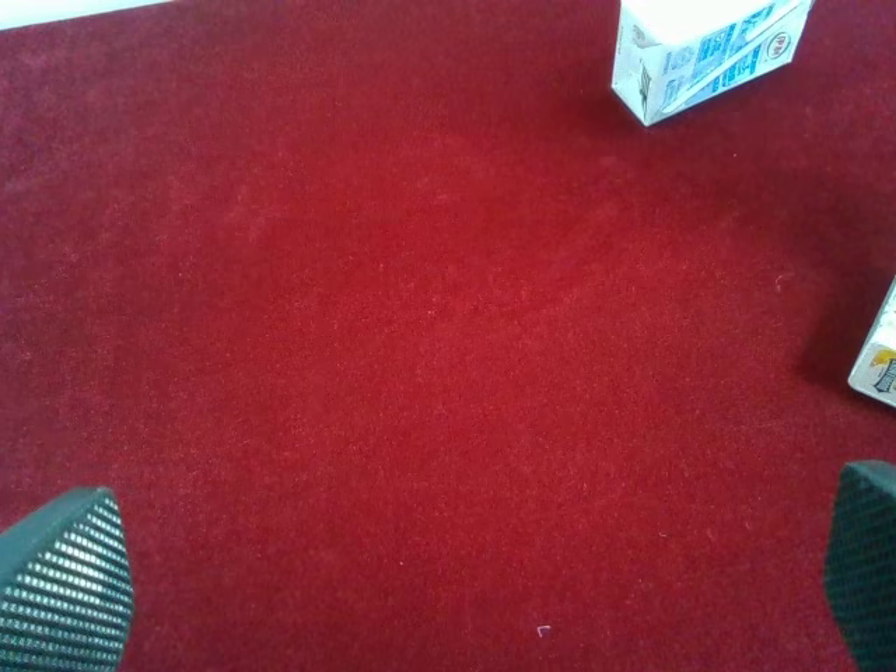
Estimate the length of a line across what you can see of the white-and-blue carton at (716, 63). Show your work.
Real span: about 11.5 cm
Edge pixels: (613, 63), (790, 63)
Span in pixels = 790 - 613 = 177 px
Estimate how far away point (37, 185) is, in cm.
51.8
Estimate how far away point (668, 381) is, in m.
0.415
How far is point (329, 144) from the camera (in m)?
0.523
